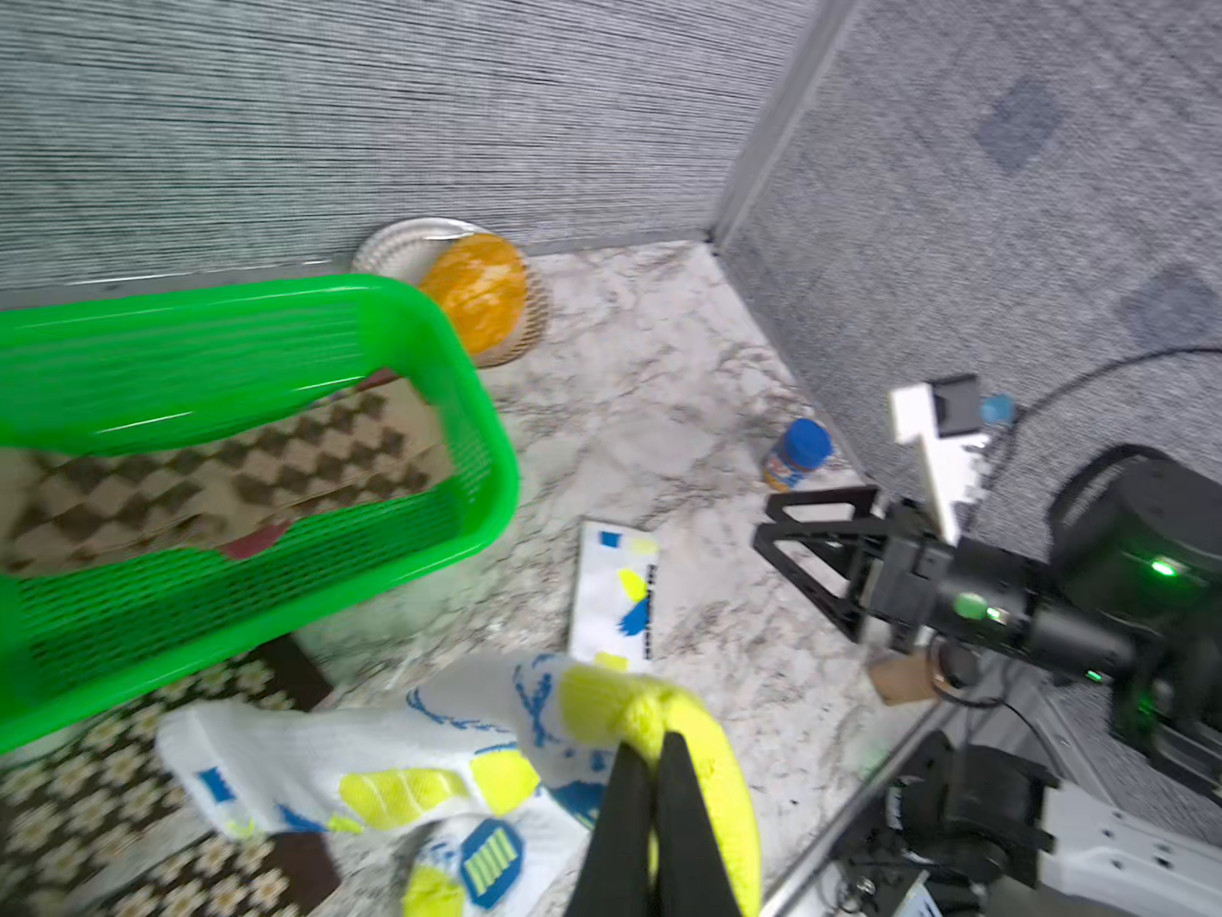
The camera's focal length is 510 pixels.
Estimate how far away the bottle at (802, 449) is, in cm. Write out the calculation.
True span ~ 9.1 cm
Endpoints: (772, 486), (821, 426)
Span in the image = sqrt((821 - 772)**2 + (486 - 426)**2) = 77 px
Depth = focal length * true span / span in the image = 510 * 9.1 / 77 = 60.3 cm
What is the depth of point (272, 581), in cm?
40.6
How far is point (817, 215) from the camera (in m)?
0.751
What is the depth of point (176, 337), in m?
0.398
